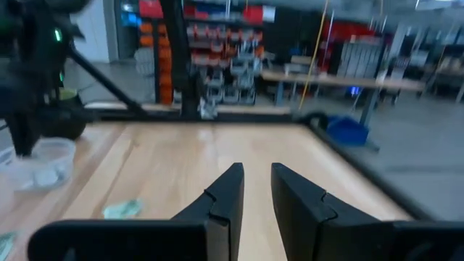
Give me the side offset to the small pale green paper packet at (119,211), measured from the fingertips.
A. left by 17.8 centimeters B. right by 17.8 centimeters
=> A.
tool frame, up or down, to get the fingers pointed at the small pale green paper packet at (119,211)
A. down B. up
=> A.
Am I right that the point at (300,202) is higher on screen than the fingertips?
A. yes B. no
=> B.
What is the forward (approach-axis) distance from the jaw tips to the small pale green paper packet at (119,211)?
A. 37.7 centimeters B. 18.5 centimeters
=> B.
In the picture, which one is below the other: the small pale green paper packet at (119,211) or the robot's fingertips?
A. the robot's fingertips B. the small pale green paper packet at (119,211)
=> B.
